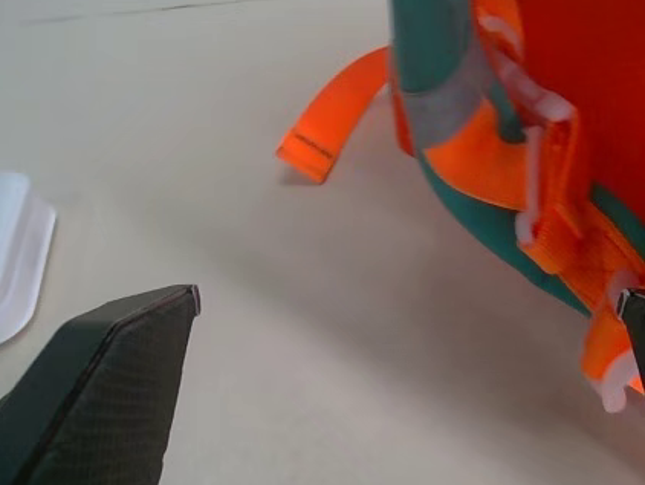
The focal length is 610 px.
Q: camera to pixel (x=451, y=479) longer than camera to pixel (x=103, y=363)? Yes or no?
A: yes
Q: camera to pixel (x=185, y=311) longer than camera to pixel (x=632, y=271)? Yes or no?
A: no
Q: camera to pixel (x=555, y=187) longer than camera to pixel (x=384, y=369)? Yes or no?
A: no
